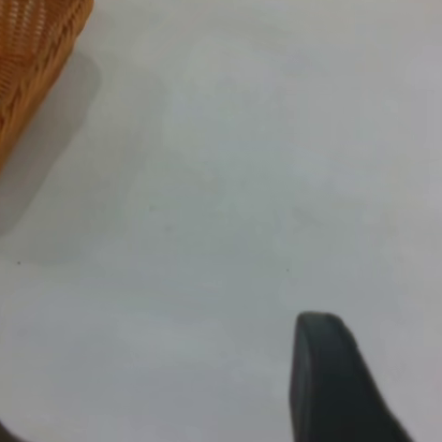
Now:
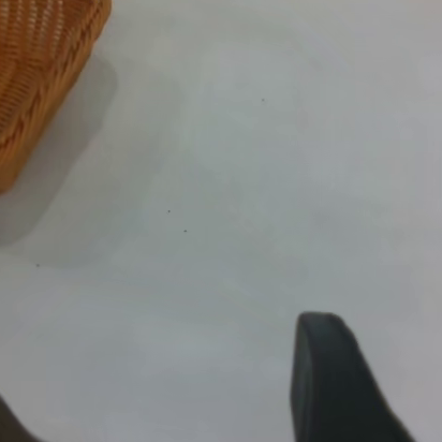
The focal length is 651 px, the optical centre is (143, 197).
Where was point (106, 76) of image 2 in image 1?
[89, 72]
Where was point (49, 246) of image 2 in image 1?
[31, 243]
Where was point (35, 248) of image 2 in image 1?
[17, 245]
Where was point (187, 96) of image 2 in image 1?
[170, 92]
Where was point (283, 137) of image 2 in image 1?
[266, 135]
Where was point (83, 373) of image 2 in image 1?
[64, 371]
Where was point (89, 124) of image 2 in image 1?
[71, 121]
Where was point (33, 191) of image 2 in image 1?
[15, 188]
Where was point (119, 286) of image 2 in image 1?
[101, 284]
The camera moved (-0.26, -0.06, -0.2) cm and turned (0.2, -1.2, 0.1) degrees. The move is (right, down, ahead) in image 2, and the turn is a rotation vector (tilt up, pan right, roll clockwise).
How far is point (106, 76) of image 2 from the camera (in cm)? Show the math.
In image 1: (89, 72)
Lens distortion: small
Corrected for the turn = (89, 72) rotated by (-0.2, 1.2, -0.1) degrees = (103, 75)
Shift in x = 103 − 106 = -3 px, too small to triangulate
Estimated depth ≈ 54.4 cm
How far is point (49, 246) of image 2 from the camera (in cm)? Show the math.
In image 1: (31, 243)
Lens distortion: small
Corrected for the turn = (31, 243) rotated by (-0.2, 1.2, -0.1) degrees = (45, 245)
Shift in x = 45 − 49 = -4 px, too small to triangulate
Estimated depth ≈ 46.2 cm
